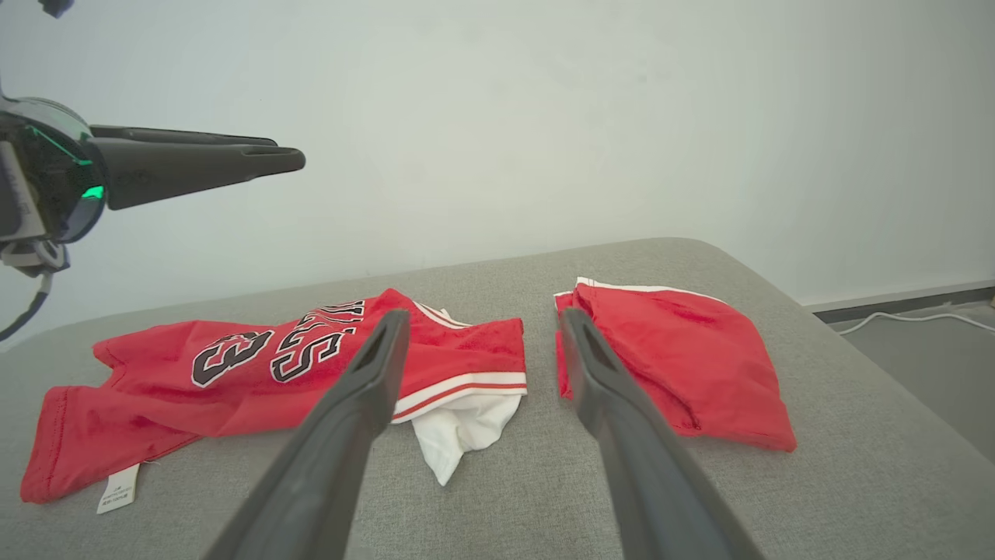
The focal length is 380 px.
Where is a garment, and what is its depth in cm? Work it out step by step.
Position in the image: (686, 341)
Opposite edges: (623, 286), (787, 450)
Size in pixels = sqrt((787 - 623)^2 + (450 - 286)^2) = 232 px
Actual size ≈ 17.9 cm
Distance = focal length * actual size / size in pixels = 380 * 17.9 / 232 = 29.3 cm
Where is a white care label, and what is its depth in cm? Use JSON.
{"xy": [119, 495], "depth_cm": 26.3}
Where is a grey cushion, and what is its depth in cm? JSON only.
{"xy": [879, 492], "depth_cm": 22.5}
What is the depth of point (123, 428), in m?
0.292
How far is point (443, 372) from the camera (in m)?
0.270
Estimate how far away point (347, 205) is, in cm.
63.1
